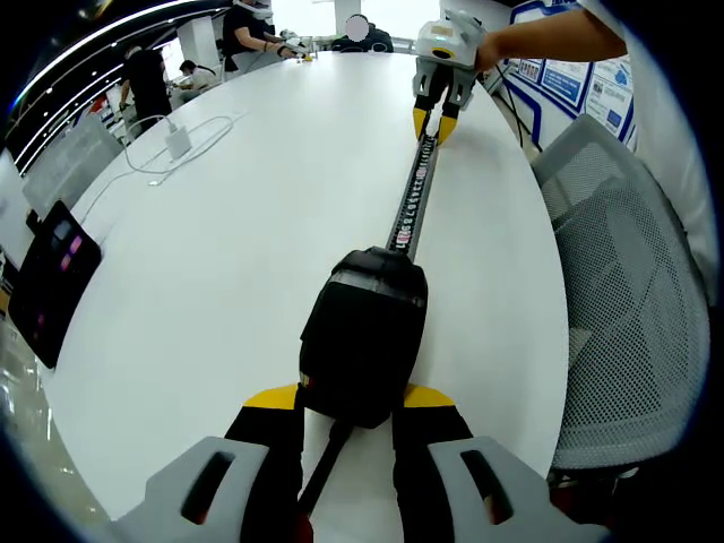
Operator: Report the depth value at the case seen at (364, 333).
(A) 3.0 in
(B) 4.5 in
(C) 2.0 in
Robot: A
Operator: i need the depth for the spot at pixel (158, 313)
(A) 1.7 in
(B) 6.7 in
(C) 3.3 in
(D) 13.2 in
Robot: B
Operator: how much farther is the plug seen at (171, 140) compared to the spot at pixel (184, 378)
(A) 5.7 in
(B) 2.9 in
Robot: A
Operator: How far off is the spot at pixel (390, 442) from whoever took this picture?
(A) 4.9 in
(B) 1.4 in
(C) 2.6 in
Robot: A
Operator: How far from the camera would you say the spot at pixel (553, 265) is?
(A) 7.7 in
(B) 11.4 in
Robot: A
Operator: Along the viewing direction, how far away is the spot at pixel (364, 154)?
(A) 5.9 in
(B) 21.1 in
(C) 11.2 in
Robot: C
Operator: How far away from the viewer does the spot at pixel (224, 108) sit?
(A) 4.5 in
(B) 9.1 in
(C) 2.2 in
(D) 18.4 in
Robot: D
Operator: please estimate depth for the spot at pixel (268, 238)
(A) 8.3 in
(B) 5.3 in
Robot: A
